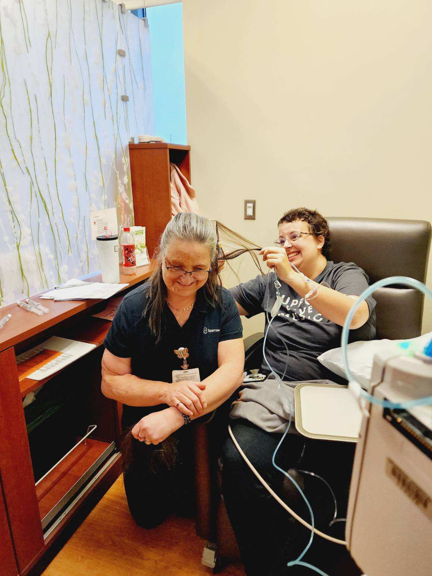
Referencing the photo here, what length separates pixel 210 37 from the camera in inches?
80.5

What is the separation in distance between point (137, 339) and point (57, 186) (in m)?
0.78

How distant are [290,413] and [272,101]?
164 centimetres

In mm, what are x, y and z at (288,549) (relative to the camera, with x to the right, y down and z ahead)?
(213, 770, 1094)

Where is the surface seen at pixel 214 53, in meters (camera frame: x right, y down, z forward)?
(-0.01, -1.30, 2.06)

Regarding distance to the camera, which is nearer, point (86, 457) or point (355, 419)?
point (355, 419)

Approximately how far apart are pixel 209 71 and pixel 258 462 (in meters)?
2.01

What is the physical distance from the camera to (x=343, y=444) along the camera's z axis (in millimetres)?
1107

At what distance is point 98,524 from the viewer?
1.53 metres

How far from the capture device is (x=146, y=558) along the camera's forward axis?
1394 millimetres

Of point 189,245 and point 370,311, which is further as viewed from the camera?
point 370,311

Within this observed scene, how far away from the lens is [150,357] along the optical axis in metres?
1.31

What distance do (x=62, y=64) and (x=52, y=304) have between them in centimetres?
99

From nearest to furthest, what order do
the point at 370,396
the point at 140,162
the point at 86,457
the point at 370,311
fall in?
the point at 370,396, the point at 370,311, the point at 86,457, the point at 140,162

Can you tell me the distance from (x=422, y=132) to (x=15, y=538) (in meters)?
2.40

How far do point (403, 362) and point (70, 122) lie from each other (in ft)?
5.42

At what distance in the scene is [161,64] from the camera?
2306 mm

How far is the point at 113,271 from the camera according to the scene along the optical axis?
166cm

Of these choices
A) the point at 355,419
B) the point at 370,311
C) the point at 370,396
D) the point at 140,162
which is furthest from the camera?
the point at 140,162

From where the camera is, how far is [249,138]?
2.11 meters

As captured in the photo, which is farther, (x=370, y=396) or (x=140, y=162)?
(x=140, y=162)

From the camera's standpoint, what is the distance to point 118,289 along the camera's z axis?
5.15 feet

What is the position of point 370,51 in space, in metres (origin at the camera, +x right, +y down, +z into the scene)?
(0.76, -1.16, 1.82)
